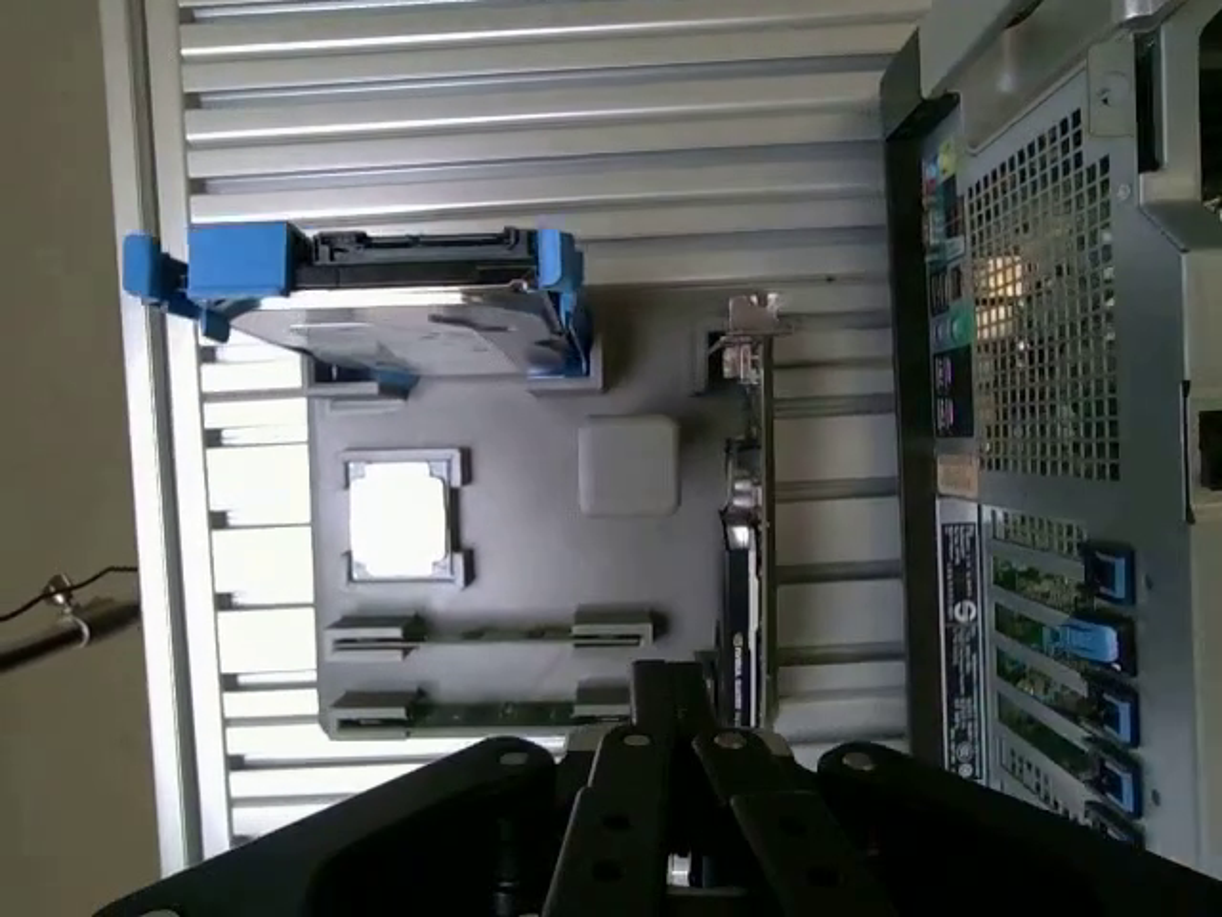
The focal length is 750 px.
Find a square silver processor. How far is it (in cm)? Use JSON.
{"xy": [401, 491], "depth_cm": 33.9}
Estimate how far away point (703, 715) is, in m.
0.124
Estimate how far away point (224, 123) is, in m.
0.357
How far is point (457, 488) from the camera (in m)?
0.351
